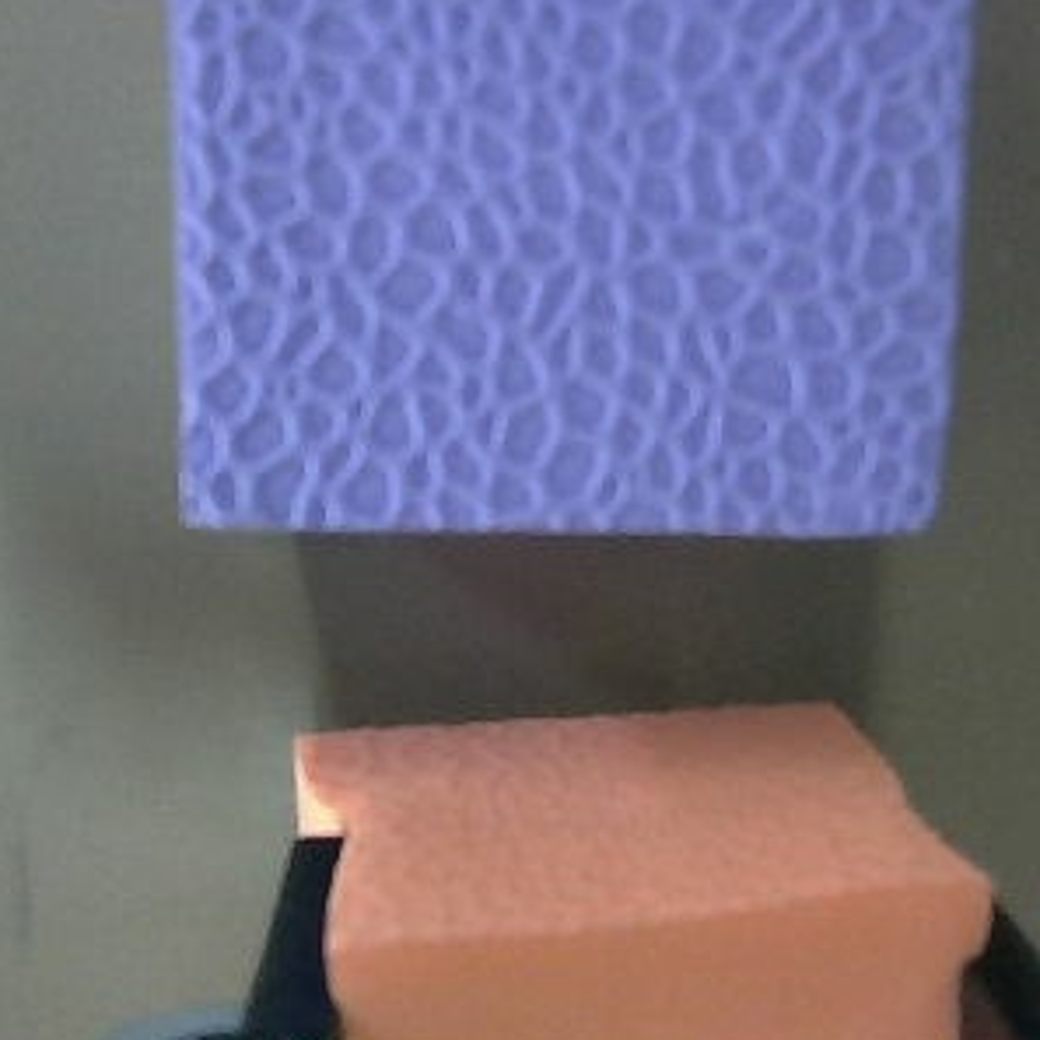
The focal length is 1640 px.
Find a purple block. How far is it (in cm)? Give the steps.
Pixel: (576, 19)
Edges: (178, 118), (962, 129)
Apparent size = sqrt((962 - 178)**2 + (129 - 118)**2) = 784 px
Actual size ~ 5.3 cm
Depth = focal length * actual size / apparent size = 1640 * 5.3 / 784 = 11.1 cm
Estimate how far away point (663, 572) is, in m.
0.192
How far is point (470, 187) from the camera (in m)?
0.111
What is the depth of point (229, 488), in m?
0.113
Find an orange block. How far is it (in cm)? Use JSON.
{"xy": [646, 957], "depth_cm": 12.1}
